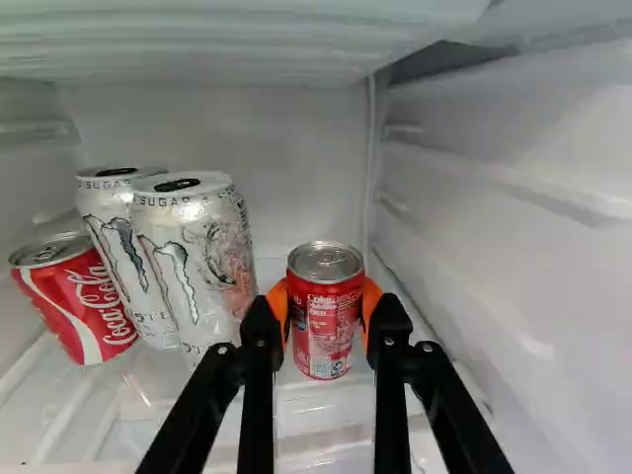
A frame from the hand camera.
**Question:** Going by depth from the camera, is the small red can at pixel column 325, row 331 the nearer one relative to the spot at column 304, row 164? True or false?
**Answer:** True.

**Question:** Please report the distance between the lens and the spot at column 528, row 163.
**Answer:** 13.1 cm.

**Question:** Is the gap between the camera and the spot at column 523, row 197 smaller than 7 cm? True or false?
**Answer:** False.

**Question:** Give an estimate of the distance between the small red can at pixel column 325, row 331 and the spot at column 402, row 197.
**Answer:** 18.5 cm.

